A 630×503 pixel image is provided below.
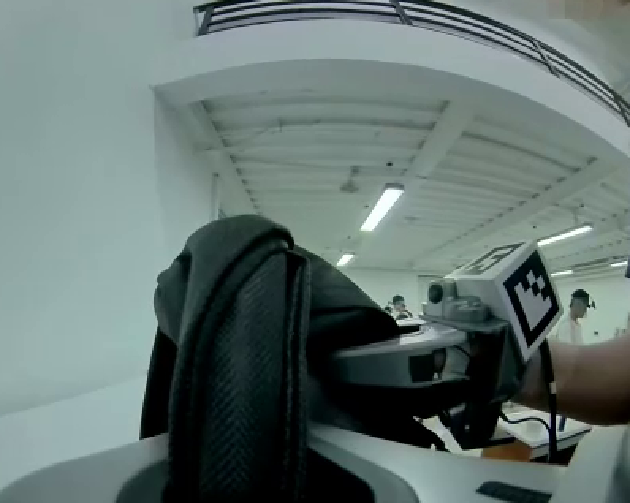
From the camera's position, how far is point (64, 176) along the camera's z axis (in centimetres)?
59.9

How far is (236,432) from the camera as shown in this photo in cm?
5.4

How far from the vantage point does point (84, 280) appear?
67.4 cm

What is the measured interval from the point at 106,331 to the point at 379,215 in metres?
3.018

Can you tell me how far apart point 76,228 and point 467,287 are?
1.143 meters

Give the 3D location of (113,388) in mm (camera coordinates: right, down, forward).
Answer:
(-787, 518, 619)

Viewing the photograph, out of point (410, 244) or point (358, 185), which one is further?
point (410, 244)

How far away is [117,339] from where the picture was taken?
2.666ft

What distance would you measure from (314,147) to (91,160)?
199.9 cm

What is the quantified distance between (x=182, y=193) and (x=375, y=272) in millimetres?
4524

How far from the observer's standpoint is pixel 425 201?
3.455 meters

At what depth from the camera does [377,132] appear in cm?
217.9

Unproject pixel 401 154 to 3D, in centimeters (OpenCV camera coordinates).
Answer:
(88.2, -99.2, 246.2)

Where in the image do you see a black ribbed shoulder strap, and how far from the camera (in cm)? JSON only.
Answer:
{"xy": [239, 378], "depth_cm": 6.0}

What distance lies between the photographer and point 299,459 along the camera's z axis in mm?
57

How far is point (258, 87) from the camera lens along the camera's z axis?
1.397 metres

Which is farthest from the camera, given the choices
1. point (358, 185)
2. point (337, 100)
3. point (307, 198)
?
point (307, 198)

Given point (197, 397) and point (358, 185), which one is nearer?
point (197, 397)
